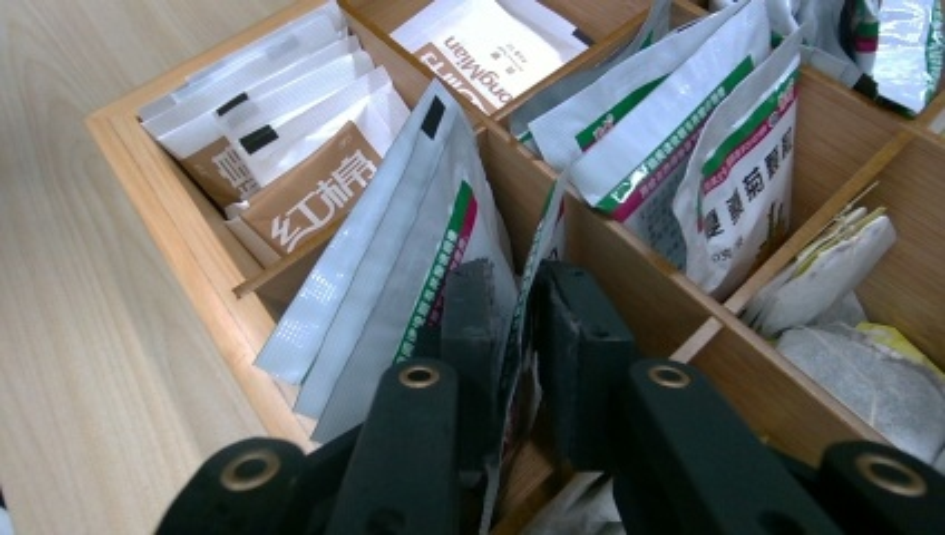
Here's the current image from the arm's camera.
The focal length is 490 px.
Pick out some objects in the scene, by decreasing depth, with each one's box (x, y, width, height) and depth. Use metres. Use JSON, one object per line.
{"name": "white tea bag", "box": [392, 0, 194, 114], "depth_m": 0.165}
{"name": "white tea bag", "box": [227, 67, 181, 120], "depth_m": 0.145}
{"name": "white tea bag", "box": [138, 0, 207, 123], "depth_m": 0.142}
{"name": "white tea bag", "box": [508, 0, 163, 154], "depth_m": 0.128}
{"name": "wooden compartment box", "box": [87, 0, 858, 464], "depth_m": 0.121}
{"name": "white tea bag", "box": [747, 212, 149, 125], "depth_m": 0.117}
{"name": "white tea bag", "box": [776, 325, 169, 139], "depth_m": 0.113}
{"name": "white tea bag", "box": [673, 31, 127, 268], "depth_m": 0.112}
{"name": "white tea bag", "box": [528, 9, 210, 163], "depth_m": 0.112}
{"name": "white tea bag", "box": [568, 0, 203, 265], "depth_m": 0.104}
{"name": "white tea bag", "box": [296, 82, 221, 359], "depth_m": 0.099}

